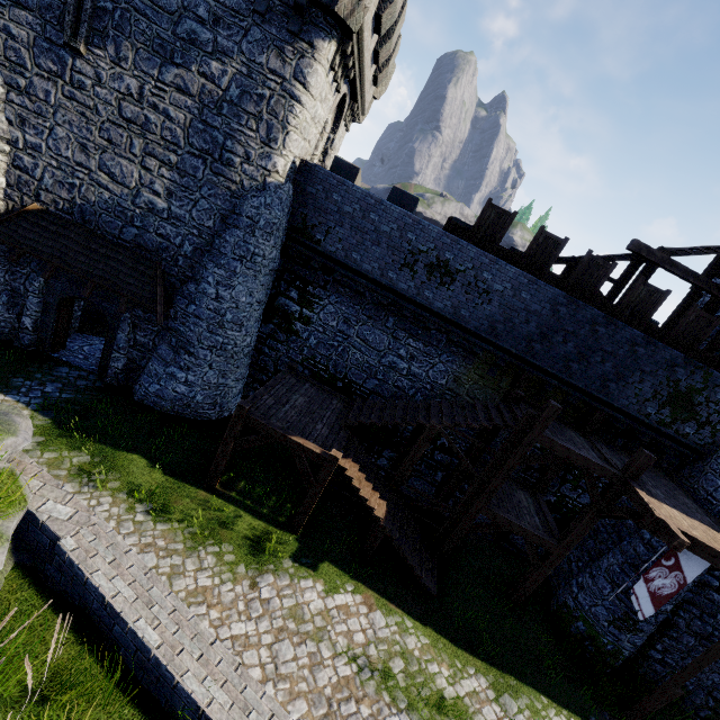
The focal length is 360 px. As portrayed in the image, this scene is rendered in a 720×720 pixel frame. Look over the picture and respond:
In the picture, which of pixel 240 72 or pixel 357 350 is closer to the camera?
pixel 240 72

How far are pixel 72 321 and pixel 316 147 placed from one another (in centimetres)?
1238

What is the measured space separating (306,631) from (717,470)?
46.8 ft

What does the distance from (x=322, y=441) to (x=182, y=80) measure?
452 inches

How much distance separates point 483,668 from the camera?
33.1 ft

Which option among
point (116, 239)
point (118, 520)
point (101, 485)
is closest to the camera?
point (118, 520)

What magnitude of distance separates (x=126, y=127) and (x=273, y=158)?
457 cm

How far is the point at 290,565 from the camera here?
10125mm

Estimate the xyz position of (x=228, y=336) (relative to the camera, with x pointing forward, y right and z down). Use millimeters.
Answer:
(12766, -4647, -818)

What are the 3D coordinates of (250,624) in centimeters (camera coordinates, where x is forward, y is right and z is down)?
(848, -258, 624)

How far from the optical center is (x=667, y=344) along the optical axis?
13133 mm

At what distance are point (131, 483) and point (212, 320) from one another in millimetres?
5536

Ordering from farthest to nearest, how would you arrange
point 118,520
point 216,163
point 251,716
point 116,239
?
1. point 116,239
2. point 216,163
3. point 118,520
4. point 251,716

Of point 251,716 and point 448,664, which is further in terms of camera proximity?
point 448,664

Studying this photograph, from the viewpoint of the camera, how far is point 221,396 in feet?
45.4

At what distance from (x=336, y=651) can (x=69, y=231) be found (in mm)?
14858

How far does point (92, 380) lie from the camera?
1360 centimetres

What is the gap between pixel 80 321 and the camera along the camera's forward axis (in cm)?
1647

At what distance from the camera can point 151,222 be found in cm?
1206

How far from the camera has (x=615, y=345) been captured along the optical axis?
41.2ft

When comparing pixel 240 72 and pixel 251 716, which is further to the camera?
pixel 240 72

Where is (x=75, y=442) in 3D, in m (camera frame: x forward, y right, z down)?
(10.77, -8.50, 2.47)

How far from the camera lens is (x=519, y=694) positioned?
32.0ft
